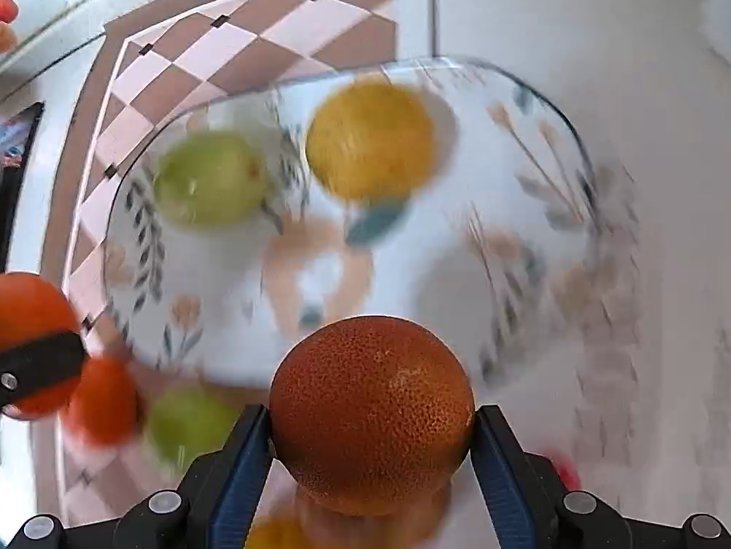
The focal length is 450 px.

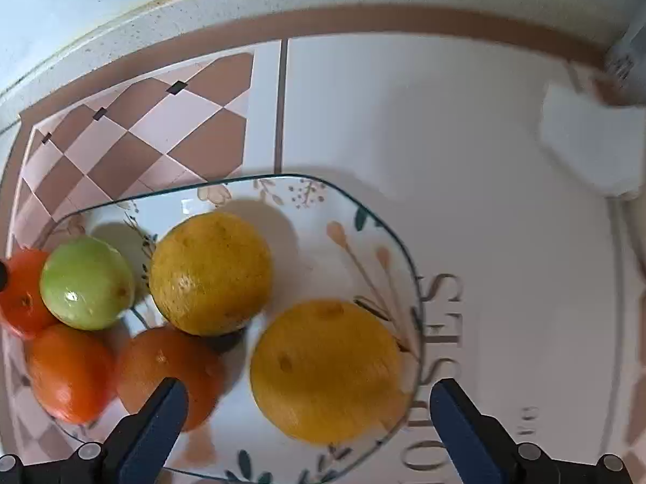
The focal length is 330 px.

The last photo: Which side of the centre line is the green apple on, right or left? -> Left.
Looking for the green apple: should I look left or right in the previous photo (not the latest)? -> Left.
